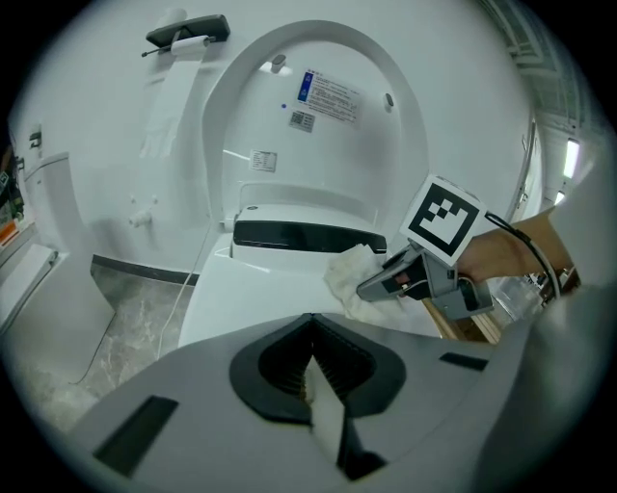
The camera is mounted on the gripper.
What is the depth value of the spot at column 227, row 124?
The distance between the camera and the spot at column 227, row 124 comes out to 185 mm.
Camera distance of the spot at column 204, row 142?
In camera coordinates, the spot at column 204, row 142 has a depth of 157 mm.
Say the depth of the spot at column 261, row 128.
The spot at column 261, row 128 lies at roughly 216 mm from the camera.
